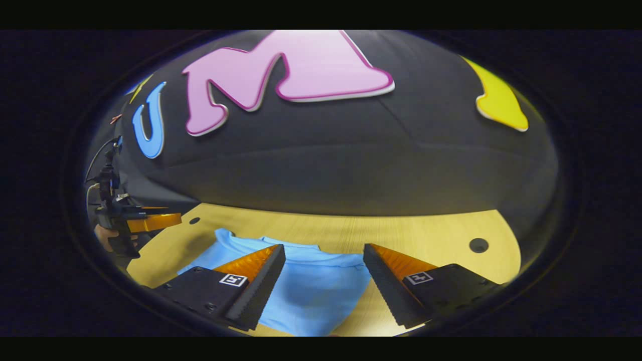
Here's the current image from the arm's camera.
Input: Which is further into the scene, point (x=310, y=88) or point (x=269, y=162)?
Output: point (x=269, y=162)
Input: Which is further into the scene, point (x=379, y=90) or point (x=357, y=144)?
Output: point (x=357, y=144)
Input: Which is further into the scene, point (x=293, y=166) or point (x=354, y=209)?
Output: point (x=354, y=209)
